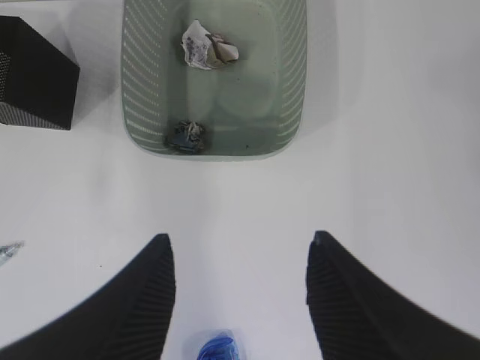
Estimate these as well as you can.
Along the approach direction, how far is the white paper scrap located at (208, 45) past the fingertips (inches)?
11.5
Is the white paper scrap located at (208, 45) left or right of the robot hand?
left
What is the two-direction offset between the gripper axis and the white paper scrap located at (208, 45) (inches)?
left 0.9, up 1.1
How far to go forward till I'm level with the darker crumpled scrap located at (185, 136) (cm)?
25.4
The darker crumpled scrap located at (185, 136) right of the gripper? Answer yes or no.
no
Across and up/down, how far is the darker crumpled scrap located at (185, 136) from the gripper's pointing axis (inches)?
left 1.9, down 2.2
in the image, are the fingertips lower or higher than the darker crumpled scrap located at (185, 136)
lower
